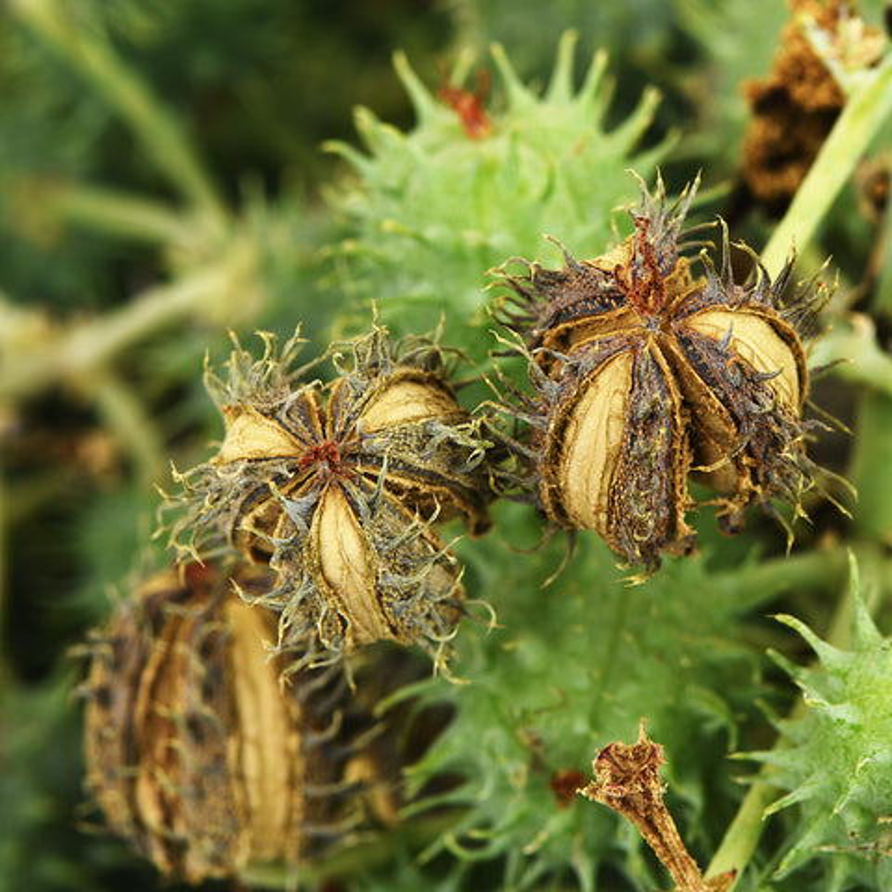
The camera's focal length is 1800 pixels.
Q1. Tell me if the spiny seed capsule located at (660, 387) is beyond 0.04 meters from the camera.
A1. Yes

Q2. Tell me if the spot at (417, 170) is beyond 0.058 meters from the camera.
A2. Yes

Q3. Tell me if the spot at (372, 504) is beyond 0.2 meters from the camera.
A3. No

